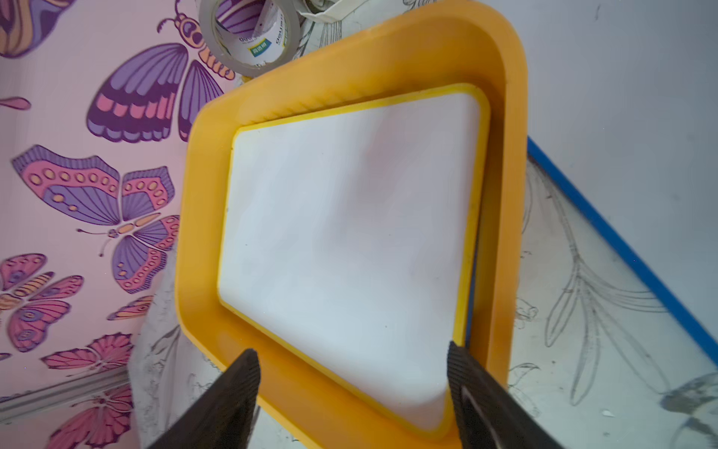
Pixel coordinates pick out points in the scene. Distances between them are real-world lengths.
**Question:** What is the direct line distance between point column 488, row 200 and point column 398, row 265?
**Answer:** 69 millimetres.

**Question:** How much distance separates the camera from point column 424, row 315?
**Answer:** 170 millimetres.

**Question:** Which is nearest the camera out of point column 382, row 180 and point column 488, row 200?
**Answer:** Point column 488, row 200.

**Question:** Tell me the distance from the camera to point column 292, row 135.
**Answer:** 257 millimetres.

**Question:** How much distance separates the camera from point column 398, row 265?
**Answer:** 179 millimetres.

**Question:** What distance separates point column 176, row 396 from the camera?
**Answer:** 466 millimetres.

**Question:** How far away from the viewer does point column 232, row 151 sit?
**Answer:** 334 millimetres.

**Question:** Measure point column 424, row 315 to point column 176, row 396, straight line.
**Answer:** 535 millimetres.

